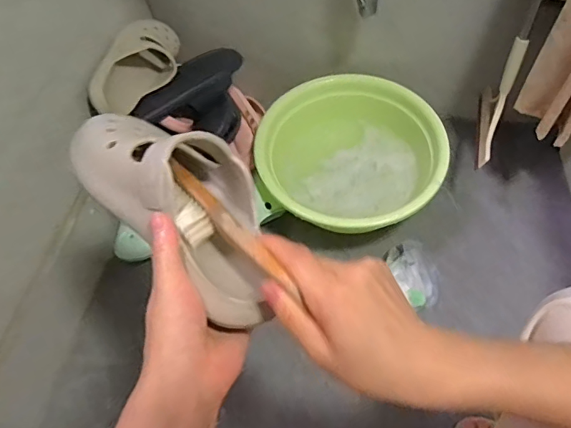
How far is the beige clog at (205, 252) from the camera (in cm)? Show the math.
Edge pixels: (86, 120), (270, 315)
Real span: about 22.5 cm
Span in pixels = sqrt((270 - 86)^2 + (315 - 120)^2) = 268 px
Focal length: about 460 px
Depth = focal length * real span / span in pixels = 460 * 22.5 / 268 = 38.6 cm
